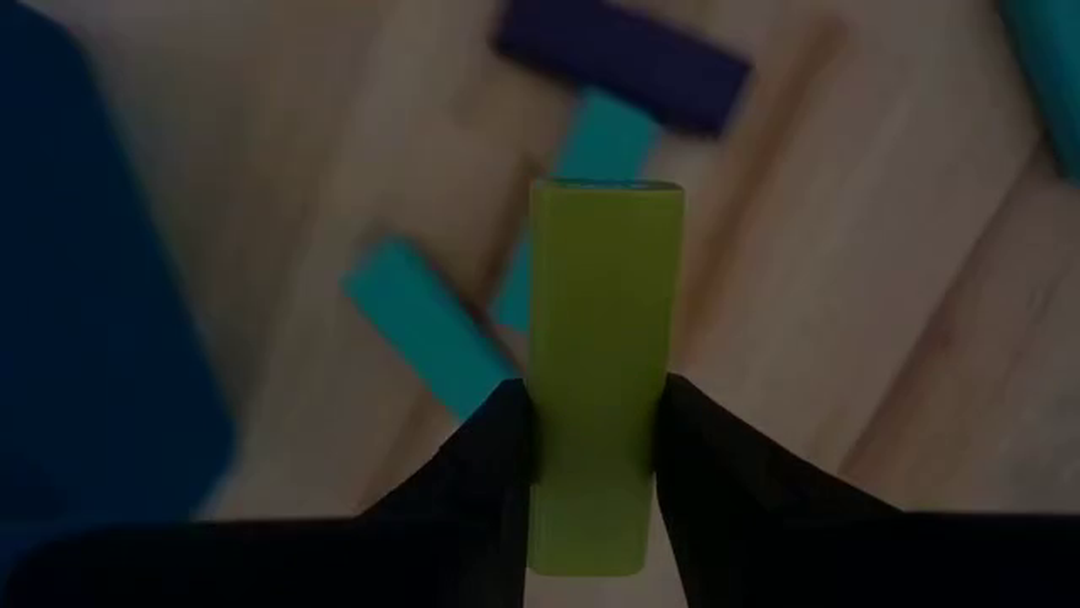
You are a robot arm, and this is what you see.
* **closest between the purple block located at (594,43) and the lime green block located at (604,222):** lime green block
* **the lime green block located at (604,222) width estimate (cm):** 2.2
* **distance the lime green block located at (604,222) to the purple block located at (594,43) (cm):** 9.9
